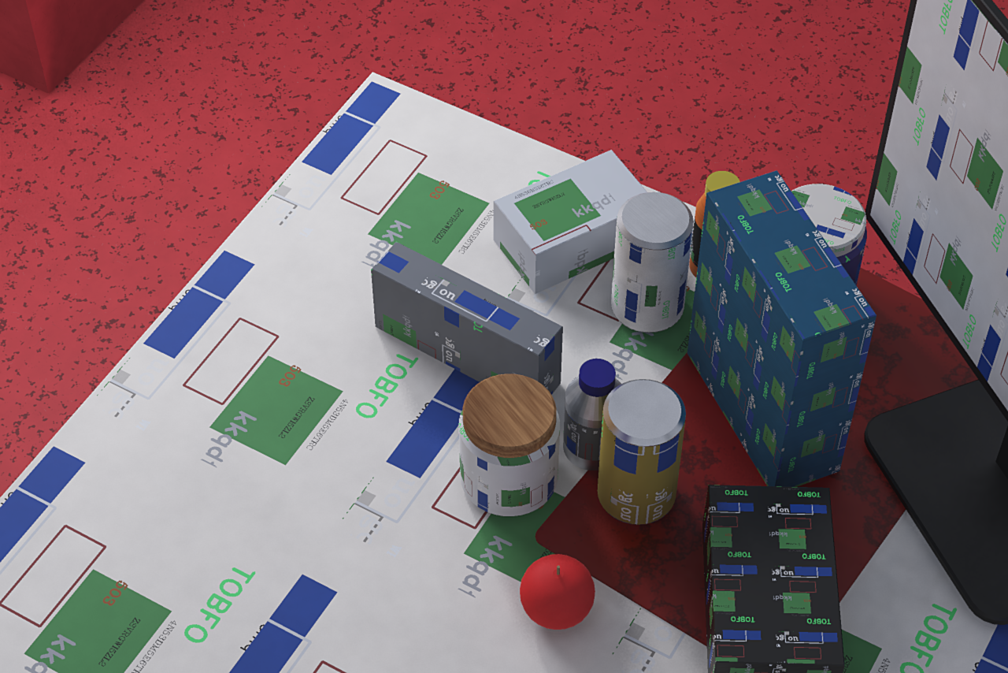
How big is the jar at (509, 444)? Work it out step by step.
Real size: about 12.0 cm
Endpoints: (509, 373), (509, 515)
Apparent size = 515 - 373 = 142 px
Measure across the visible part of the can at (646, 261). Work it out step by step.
Real size: about 6.4 cm
Endpoints: (614, 259), (688, 265)
Apparent size = sqrt((688 - 614)^2 + (265 - 259)^2) = 74 px
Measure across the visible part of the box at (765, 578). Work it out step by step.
Real size: about 10.3 cm
Endpoints: (705, 581), (836, 576)
Apparent size = sqrt((836 - 705)^2 + (581 - 576)^2) = 131 px
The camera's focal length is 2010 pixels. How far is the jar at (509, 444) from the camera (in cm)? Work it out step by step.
Distance from the camera = focal length * real size / apparent size = 2010 * 12.0 / 142 = 169.9 cm
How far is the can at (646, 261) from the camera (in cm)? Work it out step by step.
Distance from the camera = focal length * real size / apparent size = 2010 * 6.4 / 74 = 173.8 cm
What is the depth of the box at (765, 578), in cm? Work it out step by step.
Distance from the camera = focal length * real size / apparent size = 2010 * 10.3 / 131 = 158.0 cm
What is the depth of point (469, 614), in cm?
162.1
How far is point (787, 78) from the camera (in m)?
3.074
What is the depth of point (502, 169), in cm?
192.4
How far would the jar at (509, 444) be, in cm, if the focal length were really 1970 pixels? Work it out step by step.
Distance from the camera = focal length * real size / apparent size = 1970 * 12.0 / 142 = 166.5 cm
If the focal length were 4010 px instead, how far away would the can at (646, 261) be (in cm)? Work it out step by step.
Distance from the camera = focal length * real size / apparent size = 4010 * 6.4 / 74 = 346.8 cm
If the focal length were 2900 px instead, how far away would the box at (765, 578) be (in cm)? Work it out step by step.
Distance from the camera = focal length * real size / apparent size = 2900 * 10.3 / 131 = 228.0 cm
